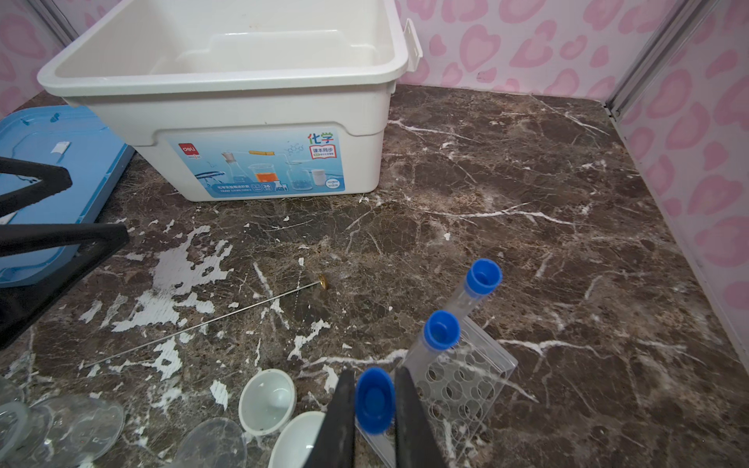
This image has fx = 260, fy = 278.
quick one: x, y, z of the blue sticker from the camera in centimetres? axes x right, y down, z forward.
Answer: (-13.7, -7.9, 30.9)
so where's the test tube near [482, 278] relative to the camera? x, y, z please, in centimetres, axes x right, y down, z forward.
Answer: (5.8, 2.2, 13.8)
